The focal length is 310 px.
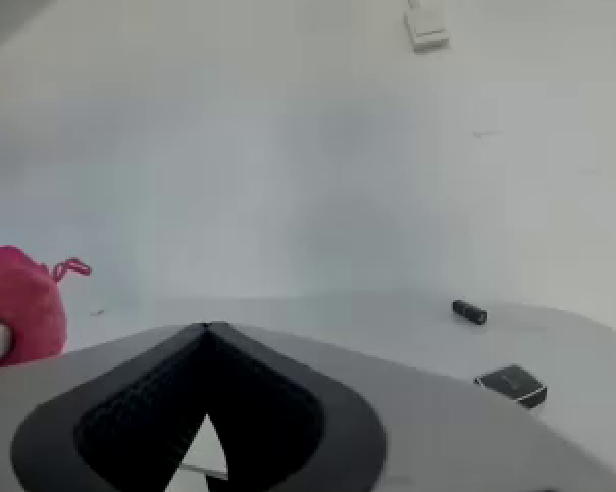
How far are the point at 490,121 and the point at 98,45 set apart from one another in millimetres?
1179

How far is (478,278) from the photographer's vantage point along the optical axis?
0.705 m

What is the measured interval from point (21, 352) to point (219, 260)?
65.8 centimetres

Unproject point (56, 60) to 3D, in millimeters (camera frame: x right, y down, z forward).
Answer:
(-935, -674, 762)

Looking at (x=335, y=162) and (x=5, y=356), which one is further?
(x=335, y=162)

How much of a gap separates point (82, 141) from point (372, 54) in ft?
3.078

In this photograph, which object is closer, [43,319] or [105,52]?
[43,319]

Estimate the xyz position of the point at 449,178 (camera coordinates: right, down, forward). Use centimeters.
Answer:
(31.5, -13.4, 67.3)

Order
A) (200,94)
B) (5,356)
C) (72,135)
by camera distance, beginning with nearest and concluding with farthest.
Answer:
(5,356), (200,94), (72,135)

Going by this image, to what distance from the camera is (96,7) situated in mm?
695

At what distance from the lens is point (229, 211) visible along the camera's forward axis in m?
0.770

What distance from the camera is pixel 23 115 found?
0.836 meters

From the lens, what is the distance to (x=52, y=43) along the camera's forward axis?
0.752 m

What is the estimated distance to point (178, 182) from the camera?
2.553 feet

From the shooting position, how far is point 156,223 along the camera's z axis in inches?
32.12

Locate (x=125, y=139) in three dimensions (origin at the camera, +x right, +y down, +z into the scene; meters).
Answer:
(-0.545, -0.306, 0.779)

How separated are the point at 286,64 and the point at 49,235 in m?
1.052

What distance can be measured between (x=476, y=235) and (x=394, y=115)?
1.047 feet

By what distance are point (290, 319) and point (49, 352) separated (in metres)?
0.623

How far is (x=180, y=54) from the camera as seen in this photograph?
0.697 m

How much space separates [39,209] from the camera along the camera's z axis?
0.900 m

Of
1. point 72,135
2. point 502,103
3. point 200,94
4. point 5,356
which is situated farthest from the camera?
point 72,135

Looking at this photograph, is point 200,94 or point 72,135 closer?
point 200,94
